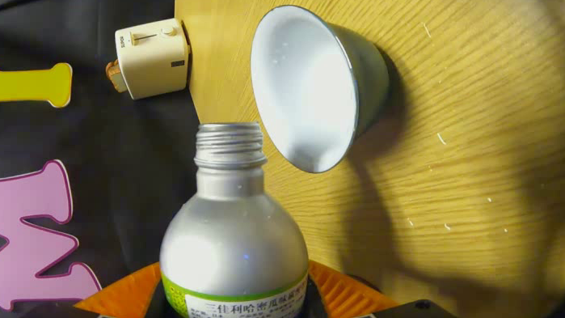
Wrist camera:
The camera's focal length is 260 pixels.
| proximity winner the spot at (92, 36) vs the spot at (226, 175) | The spot at (226, 175) |
| 3D dist the spot at (92, 36) to the toaster at (152, 59) | 340 mm |
| the toaster at (152, 59) depth | 468 mm |
| closer to camera (the spot at (389, 125) vs the spot at (258, 184)) | The spot at (258, 184) |
